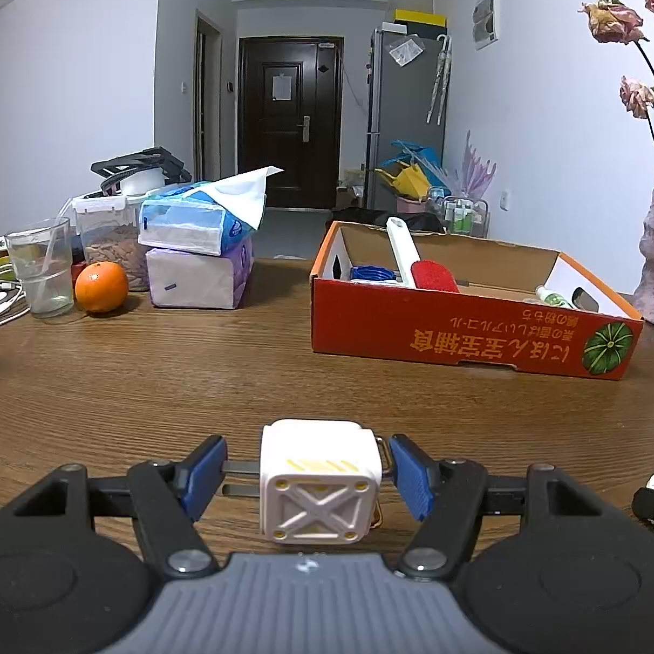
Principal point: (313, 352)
In cm, what is the displacement from the camera's optical center to the white cube-shaped plug adapter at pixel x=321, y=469? Use the axes x right, y down, z forward. (0.4, 4.0, 12.4)
